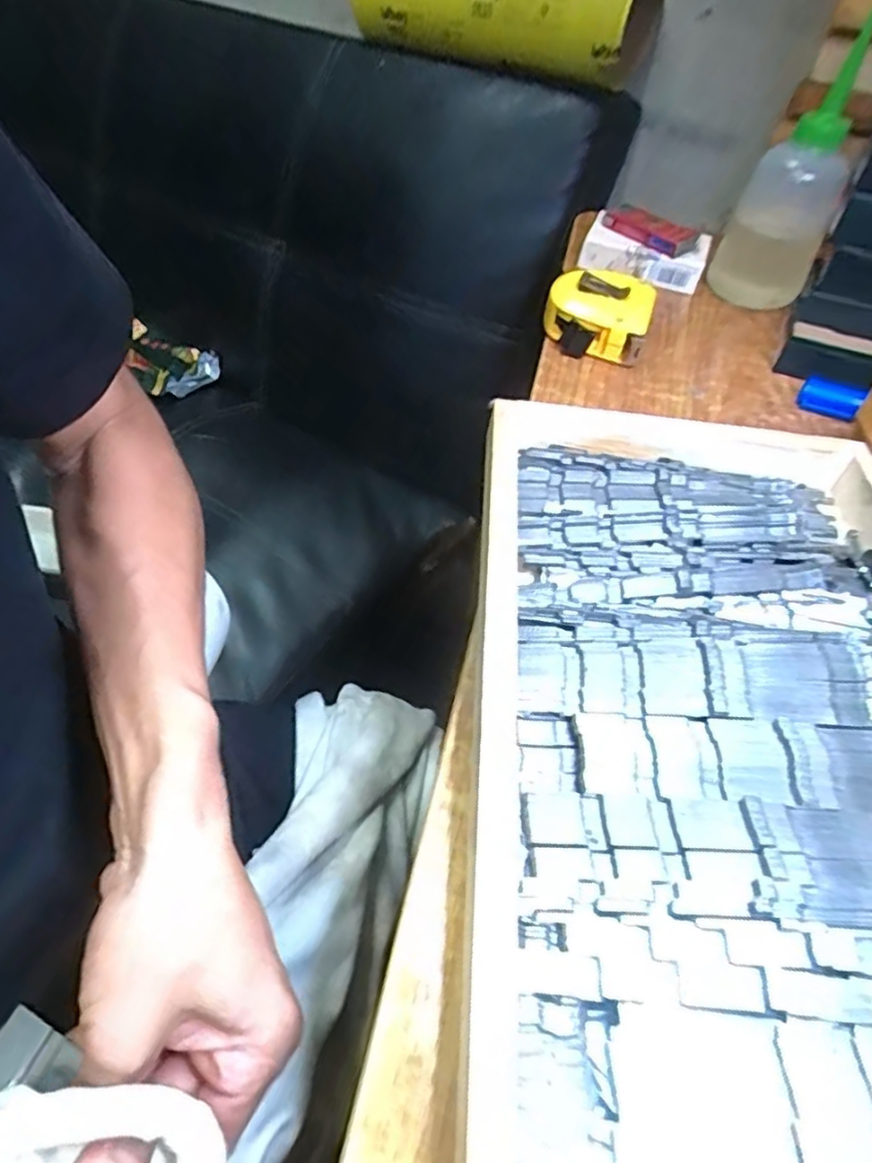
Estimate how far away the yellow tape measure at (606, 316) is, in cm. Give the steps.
Endpoints: (546, 303), (649, 326)
True span ~ 7.1 cm
Span in the image = sqrt((649 - 546)**2 + (326 - 303)**2) = 106 px
Focal length ~ 670 px
Distance from the camera = focal length * true span / span in the image = 670 * 7.1 / 106 = 44.9 cm
